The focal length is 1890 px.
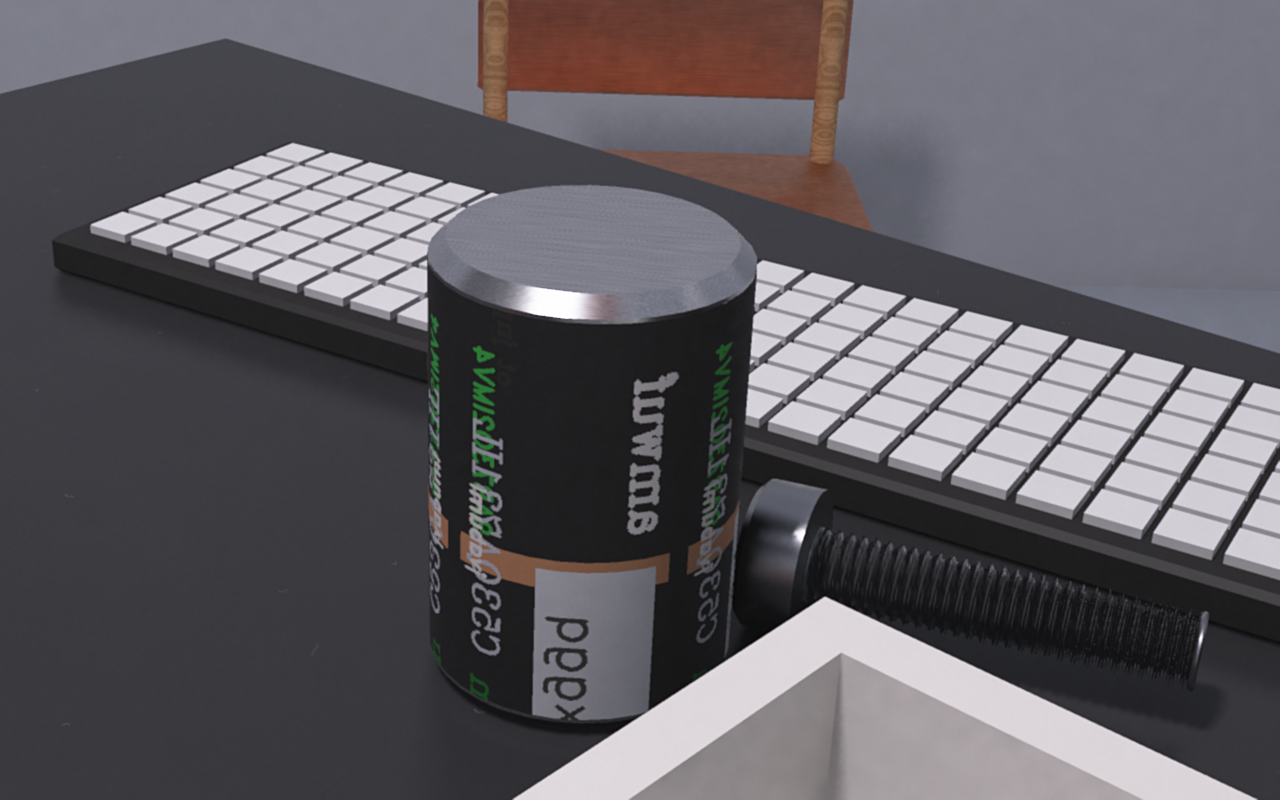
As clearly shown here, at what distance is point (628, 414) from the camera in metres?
0.40

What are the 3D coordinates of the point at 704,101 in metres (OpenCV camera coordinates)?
(0.100, -0.464, 2.941)

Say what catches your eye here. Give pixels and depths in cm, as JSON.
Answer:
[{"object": "bolt", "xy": [939, 591], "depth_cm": 45.8}]

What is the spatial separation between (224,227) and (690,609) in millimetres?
302

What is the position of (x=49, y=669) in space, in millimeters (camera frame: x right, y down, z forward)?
(-142, 65, 453)

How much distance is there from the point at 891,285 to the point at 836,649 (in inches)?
14.38

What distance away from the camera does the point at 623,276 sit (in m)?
0.40

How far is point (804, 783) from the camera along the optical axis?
346 mm

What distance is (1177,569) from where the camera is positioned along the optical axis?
0.49 meters

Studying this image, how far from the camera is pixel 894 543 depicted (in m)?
0.53

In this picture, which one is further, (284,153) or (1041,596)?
(284,153)

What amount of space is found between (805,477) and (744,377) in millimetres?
120

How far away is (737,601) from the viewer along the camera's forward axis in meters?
0.47

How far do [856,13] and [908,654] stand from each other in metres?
2.64

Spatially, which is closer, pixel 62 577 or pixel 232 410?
pixel 62 577

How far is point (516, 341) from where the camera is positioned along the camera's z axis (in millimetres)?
397

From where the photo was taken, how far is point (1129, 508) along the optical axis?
0.51 meters

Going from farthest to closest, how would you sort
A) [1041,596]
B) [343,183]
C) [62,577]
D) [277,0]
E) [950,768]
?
[277,0] → [343,183] → [62,577] → [1041,596] → [950,768]
